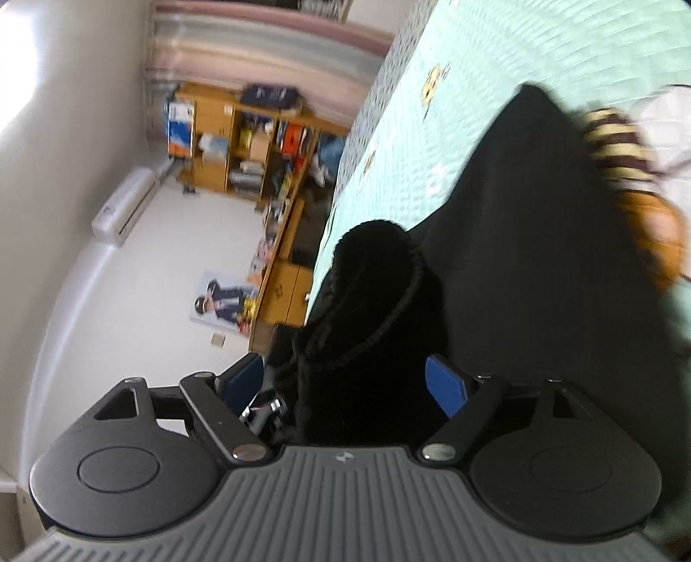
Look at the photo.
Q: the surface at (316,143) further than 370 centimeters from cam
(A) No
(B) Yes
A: (A) No
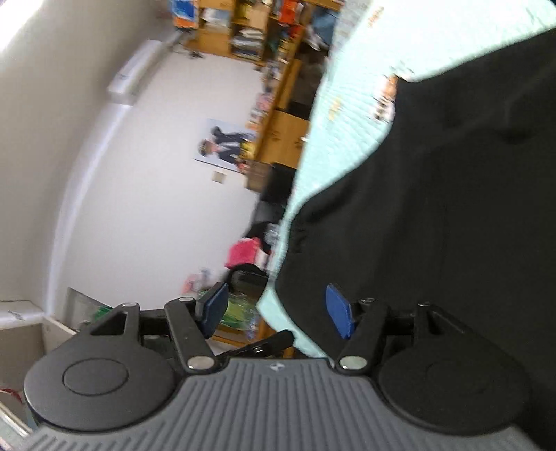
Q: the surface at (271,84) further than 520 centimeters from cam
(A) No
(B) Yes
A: (A) No
